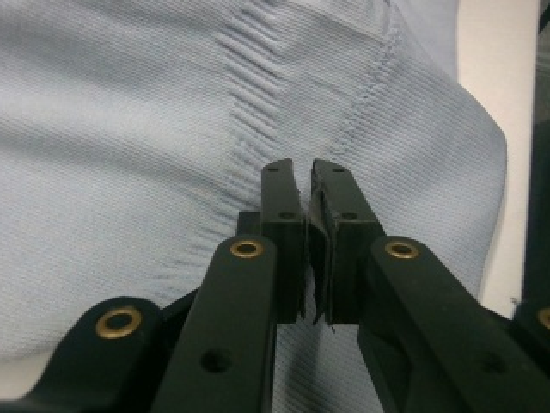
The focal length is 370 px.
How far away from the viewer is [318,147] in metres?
0.135

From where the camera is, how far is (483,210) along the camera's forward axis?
0.123m

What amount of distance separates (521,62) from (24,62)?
20.7 centimetres

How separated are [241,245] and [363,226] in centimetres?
2.7

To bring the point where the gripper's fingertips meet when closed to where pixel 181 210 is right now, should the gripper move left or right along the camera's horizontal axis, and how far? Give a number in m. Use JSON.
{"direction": "left", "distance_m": 0.043}

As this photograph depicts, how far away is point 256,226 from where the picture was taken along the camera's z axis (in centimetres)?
10.0

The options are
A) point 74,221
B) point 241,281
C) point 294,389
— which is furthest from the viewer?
point 74,221

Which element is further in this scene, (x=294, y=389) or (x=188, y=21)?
(x=188, y=21)

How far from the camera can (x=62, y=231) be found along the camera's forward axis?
12.1 centimetres

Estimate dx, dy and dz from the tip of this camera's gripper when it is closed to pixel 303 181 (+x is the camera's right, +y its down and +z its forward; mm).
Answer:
(0, -11, 20)

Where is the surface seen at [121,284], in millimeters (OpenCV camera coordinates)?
(-48, 24, 116)

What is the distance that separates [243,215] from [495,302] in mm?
81

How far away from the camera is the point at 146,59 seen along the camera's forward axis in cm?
14.2

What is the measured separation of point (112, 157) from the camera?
0.130 meters

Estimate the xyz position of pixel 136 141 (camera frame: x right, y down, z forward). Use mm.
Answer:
(-49, -23, 132)

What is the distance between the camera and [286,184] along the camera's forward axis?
0.101 metres

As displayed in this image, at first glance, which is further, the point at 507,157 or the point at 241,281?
the point at 507,157

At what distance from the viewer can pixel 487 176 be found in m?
0.130

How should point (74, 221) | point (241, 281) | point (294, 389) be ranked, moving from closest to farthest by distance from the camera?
point (241, 281) < point (294, 389) < point (74, 221)

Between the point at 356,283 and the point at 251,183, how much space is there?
59 mm

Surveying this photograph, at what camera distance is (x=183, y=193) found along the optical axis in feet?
0.425

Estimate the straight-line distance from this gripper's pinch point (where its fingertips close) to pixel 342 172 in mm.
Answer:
16

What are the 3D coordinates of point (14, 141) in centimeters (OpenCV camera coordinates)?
(-9.1, -2.2, 13.0)

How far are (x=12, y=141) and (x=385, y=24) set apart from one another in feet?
0.472

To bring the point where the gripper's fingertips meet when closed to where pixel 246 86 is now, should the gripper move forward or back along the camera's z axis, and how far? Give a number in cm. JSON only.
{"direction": "forward", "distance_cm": 3.1}

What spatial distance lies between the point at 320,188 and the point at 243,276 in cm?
4.0

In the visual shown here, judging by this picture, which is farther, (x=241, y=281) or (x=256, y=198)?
(x=256, y=198)
